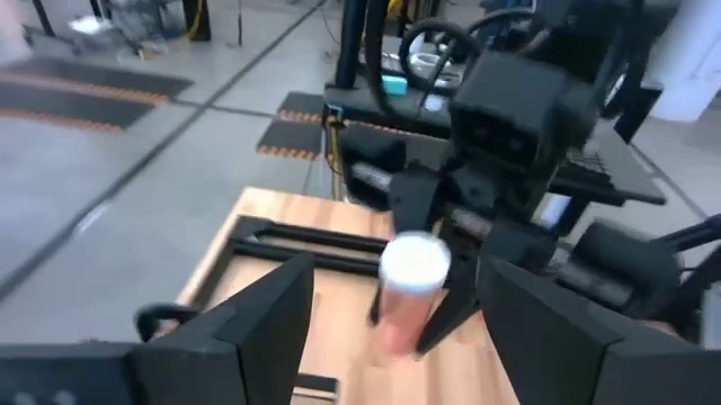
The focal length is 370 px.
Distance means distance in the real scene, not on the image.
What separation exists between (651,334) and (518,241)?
116mm

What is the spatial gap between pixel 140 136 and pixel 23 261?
42.51 inches

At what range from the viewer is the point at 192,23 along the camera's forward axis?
3786 millimetres

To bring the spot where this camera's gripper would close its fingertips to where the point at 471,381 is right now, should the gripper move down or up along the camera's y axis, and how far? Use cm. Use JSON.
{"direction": "down", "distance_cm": 21.2}

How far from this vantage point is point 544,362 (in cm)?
7.3

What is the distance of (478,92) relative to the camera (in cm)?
16.6

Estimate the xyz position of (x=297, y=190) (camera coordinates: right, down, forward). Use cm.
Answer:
(-37.8, -8.8, 210.4)

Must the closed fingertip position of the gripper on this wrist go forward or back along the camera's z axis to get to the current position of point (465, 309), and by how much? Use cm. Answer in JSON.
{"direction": "forward", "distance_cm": 6.5}

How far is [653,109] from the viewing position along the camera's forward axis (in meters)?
3.600

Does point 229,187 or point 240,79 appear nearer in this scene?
point 229,187

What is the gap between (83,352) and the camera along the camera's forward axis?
35mm

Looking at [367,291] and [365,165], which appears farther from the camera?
[367,291]

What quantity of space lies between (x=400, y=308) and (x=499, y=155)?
96 millimetres

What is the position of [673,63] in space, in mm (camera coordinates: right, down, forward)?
(2860, -1318, 3337)

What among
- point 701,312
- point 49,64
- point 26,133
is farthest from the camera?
point 49,64

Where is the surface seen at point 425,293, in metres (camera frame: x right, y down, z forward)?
(0.023, 0.032, 0.136)

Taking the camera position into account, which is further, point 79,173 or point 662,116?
point 662,116

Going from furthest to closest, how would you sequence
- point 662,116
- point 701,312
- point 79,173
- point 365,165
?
point 662,116 > point 79,173 > point 701,312 > point 365,165

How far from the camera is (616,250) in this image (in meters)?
0.165

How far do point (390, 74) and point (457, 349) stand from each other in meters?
0.617

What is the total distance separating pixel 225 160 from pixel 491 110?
7.530 ft

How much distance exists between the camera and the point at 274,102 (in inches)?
116.13

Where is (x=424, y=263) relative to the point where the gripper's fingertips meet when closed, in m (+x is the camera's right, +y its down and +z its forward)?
(0.013, 0.003, 0.029)

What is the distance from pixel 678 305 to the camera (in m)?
0.568

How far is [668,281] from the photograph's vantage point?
155 mm

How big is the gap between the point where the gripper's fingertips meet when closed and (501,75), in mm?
110

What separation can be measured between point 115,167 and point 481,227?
7.891 ft
